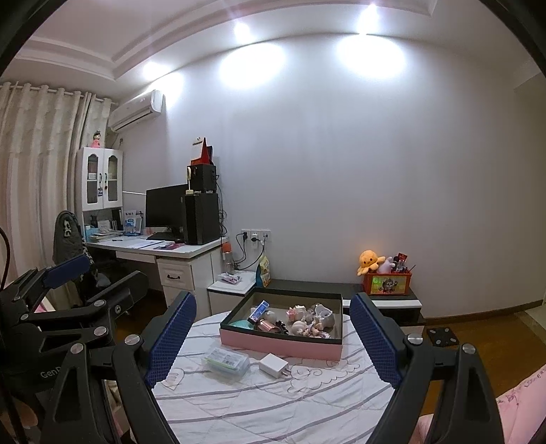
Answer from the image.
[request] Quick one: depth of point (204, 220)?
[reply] Maybe 150.9 cm.
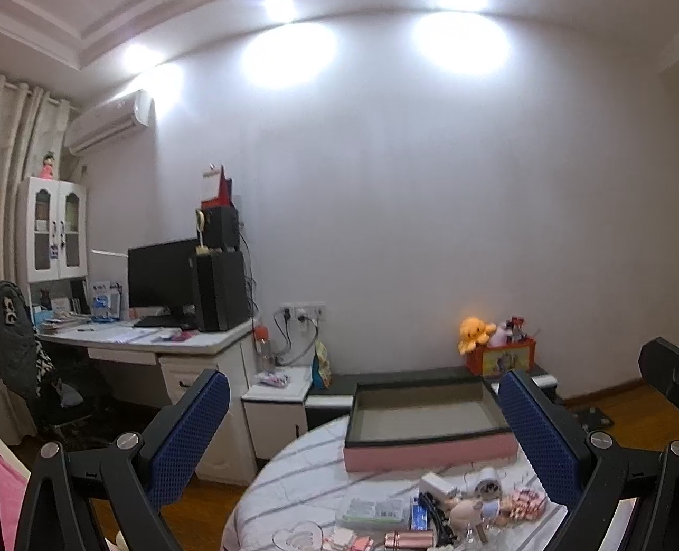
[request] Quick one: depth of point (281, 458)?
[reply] Maybe 47.8 cm.
